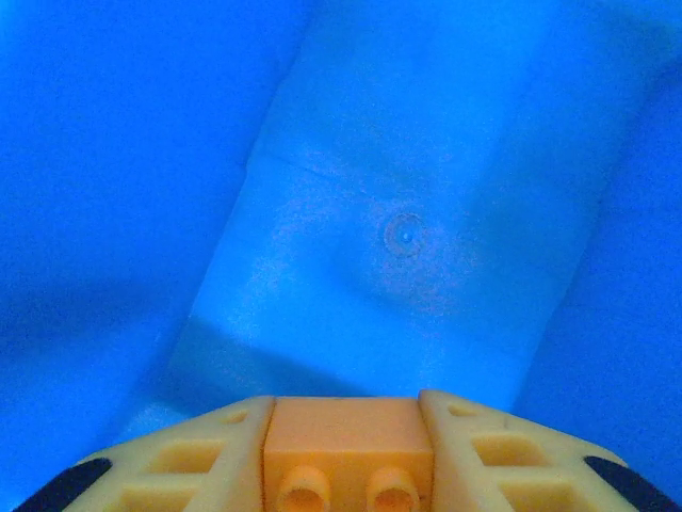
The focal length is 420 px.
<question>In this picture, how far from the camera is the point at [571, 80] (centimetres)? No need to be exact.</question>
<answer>15 cm</answer>
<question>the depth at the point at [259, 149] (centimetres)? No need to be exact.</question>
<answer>15 cm</answer>
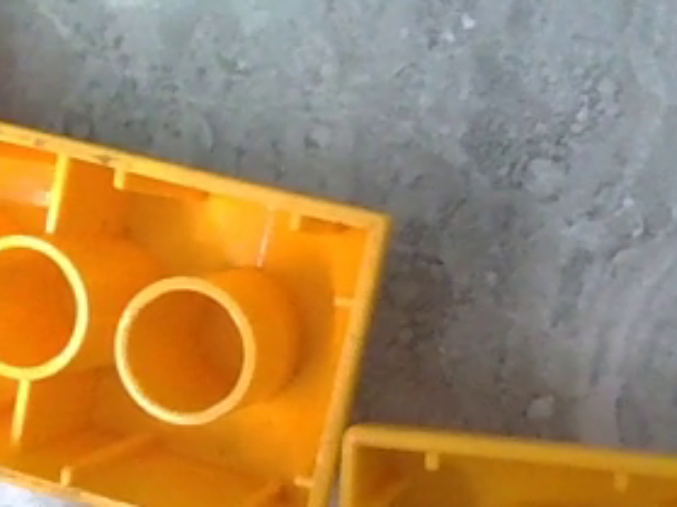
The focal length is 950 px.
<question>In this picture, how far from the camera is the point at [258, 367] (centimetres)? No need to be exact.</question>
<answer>9 cm</answer>
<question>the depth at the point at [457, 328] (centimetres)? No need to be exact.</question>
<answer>10 cm</answer>
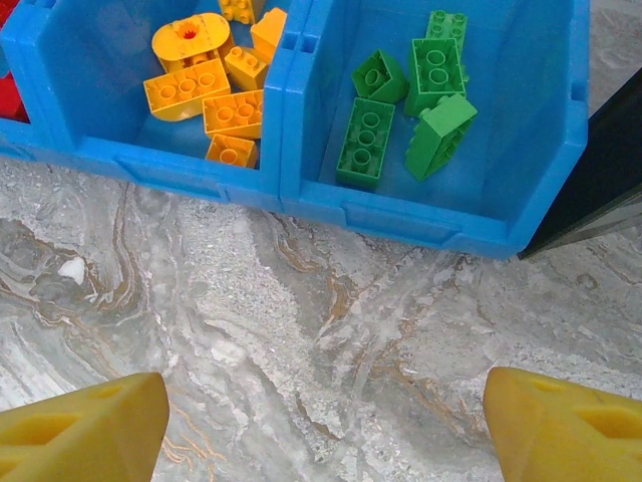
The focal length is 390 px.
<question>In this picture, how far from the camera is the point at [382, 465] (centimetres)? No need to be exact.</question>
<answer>25 cm</answer>
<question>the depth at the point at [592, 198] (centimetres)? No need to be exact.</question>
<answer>20 cm</answer>
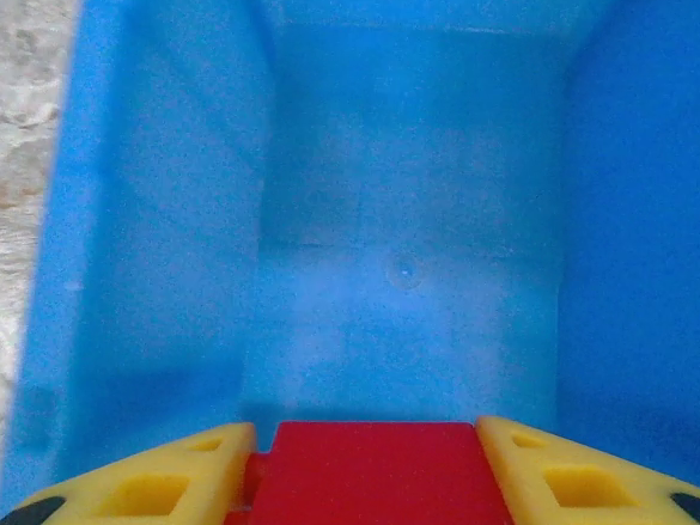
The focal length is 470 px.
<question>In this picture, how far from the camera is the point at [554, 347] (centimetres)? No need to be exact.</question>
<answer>19 cm</answer>
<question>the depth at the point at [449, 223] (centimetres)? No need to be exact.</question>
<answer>20 cm</answer>
